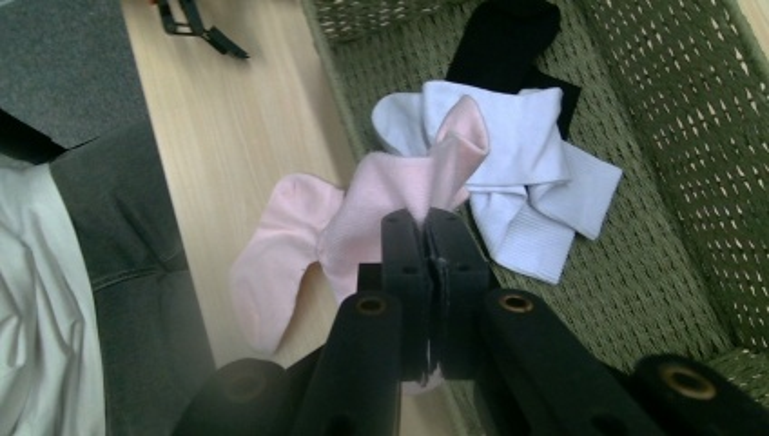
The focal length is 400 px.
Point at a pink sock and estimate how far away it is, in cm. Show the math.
Position in the image: (276, 258)
Edge pixels: (243, 333), (313, 176)
Span in pixels = sqrt((313 - 243)^2 + (333 - 176)^2) = 172 px
Actual span: about 15.5 cm
Depth = focal length * actual span / span in pixels = 400 * 15.5 / 172 = 36.0 cm
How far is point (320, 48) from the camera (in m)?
0.260
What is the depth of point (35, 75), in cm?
108.6
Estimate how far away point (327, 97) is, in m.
0.378
